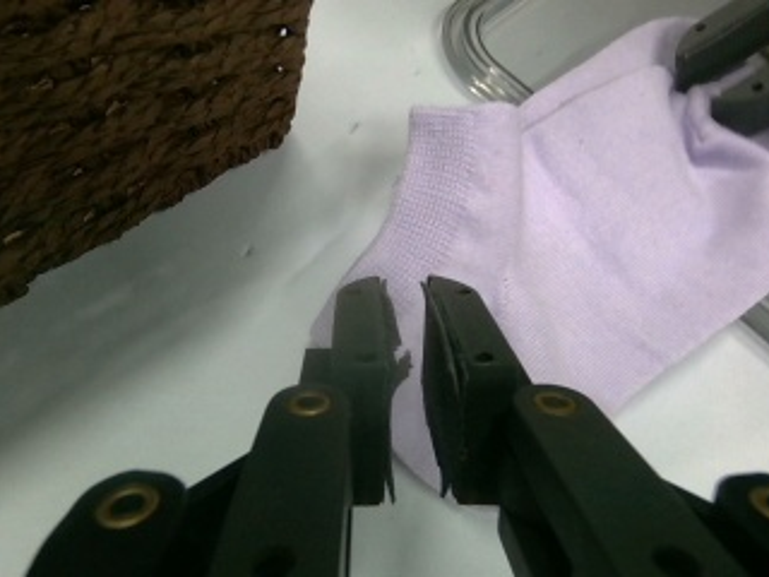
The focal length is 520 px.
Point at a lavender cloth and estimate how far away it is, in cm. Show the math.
Pixel: (621, 219)
Edges: (535, 93), (653, 378)
Span in the image = sqrt((653 - 535)^2 + (378 - 93)^2) = 308 px
Real span: about 9.5 cm
Depth = focal length * real span / span in the image = 520 * 9.5 / 308 = 16.0 cm
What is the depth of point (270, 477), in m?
0.06
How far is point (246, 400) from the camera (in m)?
0.12
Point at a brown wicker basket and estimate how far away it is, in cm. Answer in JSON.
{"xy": [46, 114], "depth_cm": 9.1}
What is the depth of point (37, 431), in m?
0.11
